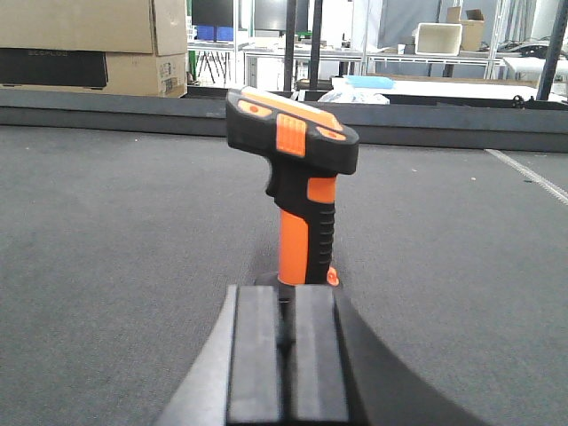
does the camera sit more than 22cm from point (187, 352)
Yes
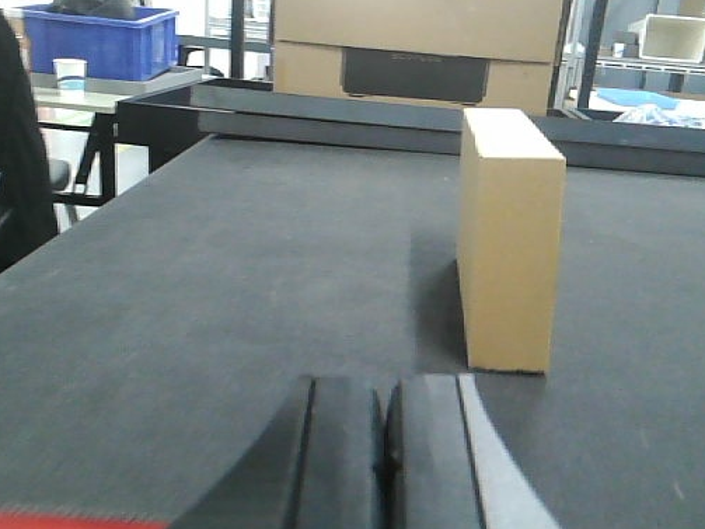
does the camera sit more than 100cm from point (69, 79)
Yes
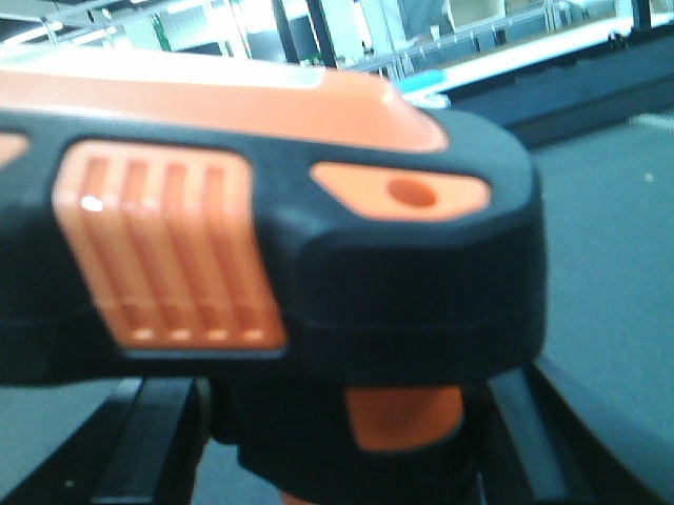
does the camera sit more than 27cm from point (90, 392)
Yes
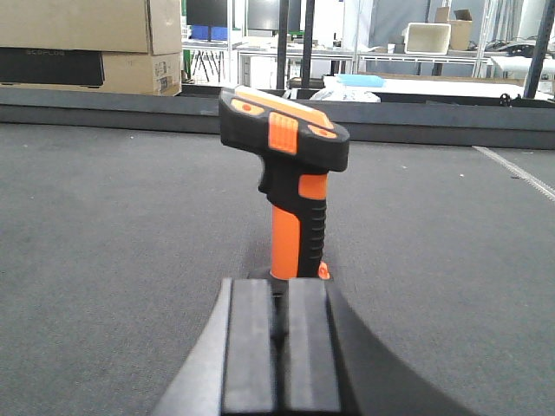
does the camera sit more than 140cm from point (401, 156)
No
